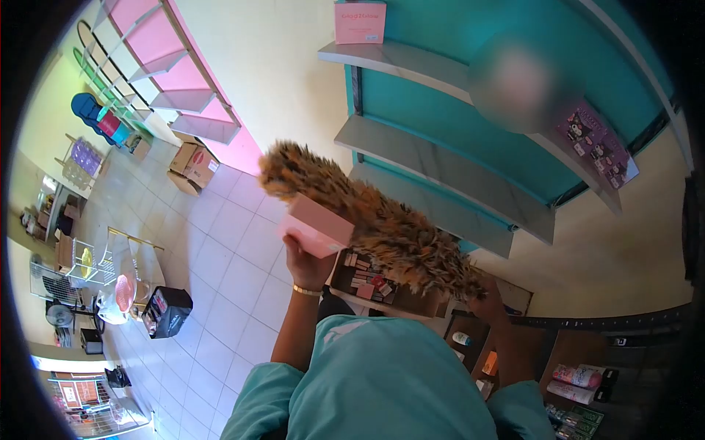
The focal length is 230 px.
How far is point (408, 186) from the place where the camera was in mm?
711

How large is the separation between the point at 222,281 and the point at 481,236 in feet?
4.83

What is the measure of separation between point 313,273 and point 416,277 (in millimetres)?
152

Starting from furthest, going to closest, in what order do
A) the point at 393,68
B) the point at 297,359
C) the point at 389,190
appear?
the point at 389,190 > the point at 297,359 > the point at 393,68

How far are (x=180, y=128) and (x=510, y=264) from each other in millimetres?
1932

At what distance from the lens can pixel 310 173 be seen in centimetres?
31.4

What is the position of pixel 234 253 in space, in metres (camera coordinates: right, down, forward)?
(-0.790, 0.167, 1.339)

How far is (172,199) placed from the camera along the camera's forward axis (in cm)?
146.2

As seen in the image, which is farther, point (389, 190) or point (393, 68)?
point (389, 190)

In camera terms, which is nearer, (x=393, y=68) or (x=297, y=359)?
(x=393, y=68)

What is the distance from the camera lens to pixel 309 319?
35.2cm

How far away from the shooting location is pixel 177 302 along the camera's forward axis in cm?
112.9

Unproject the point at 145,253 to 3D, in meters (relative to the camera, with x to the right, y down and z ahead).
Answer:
(-1.697, 0.208, 1.240)

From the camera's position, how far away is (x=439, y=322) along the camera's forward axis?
1.03 m

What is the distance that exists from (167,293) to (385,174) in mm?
1483

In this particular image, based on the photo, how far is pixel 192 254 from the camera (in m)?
1.35

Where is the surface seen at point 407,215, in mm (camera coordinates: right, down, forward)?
(76, -17, 316)

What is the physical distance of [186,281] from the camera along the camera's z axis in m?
1.28

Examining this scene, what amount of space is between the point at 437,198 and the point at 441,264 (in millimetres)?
414

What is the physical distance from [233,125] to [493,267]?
146.3cm

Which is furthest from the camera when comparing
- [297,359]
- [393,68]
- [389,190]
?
[389,190]

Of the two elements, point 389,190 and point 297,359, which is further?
point 389,190

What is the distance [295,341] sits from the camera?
1.113ft
